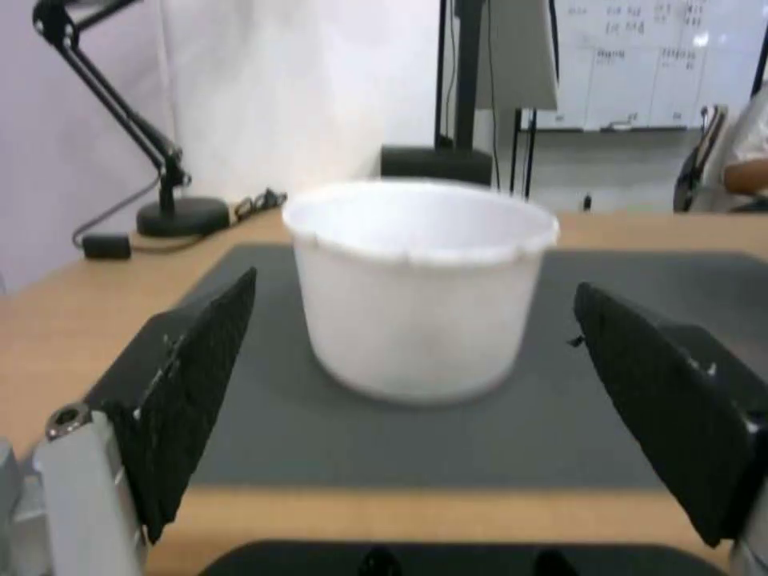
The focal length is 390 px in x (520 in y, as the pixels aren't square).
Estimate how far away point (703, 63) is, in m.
2.700
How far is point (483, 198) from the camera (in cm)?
40.2
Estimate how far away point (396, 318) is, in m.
0.270
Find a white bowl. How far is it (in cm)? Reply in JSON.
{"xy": [419, 289], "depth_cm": 26.1}
